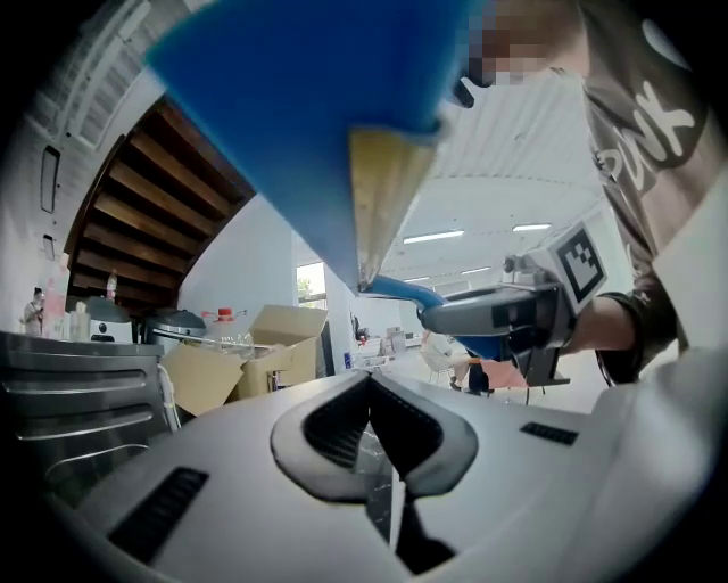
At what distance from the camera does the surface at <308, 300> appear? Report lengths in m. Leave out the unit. 6.57
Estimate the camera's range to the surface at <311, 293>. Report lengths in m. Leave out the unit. 6.20
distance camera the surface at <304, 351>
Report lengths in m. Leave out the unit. 0.90
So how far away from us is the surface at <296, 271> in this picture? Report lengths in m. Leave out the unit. 1.48
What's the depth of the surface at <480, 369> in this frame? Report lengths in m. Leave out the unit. 1.78
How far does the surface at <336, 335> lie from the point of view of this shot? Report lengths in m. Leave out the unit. 2.16
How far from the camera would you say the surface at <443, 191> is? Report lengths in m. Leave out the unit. 2.02
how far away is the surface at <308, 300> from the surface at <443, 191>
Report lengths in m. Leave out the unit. 5.87
